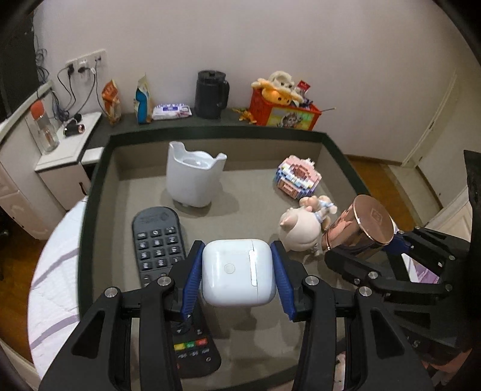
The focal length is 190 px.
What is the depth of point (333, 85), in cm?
92.5
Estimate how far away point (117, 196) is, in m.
0.17
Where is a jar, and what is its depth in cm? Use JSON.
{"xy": [361, 229], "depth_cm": 10.2}
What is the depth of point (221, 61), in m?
0.72
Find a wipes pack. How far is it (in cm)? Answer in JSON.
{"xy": [171, 111], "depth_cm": 79.6}
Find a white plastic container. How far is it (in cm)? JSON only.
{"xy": [194, 177], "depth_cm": 15.8}
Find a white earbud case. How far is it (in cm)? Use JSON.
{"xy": [239, 274], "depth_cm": 9.5}
